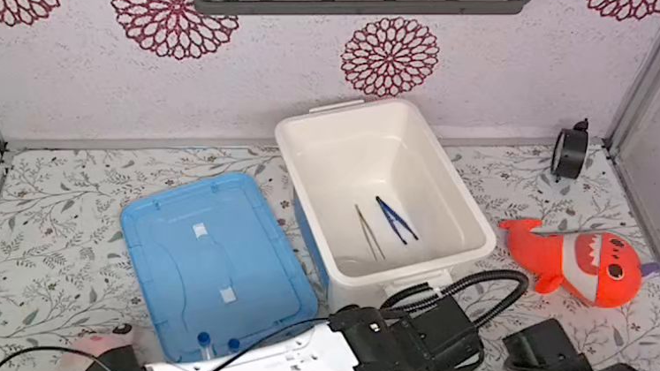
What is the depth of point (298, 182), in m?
0.954
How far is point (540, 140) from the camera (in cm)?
124.9
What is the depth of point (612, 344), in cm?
98.0
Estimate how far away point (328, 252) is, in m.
0.874
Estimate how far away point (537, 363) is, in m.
0.690
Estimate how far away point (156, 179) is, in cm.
118.9
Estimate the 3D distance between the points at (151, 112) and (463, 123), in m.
0.594
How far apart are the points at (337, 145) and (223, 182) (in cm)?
23.1
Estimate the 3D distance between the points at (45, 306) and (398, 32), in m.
0.730
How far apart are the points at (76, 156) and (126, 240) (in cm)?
24.4
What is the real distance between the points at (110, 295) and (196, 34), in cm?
45.2
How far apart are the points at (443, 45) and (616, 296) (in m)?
0.490
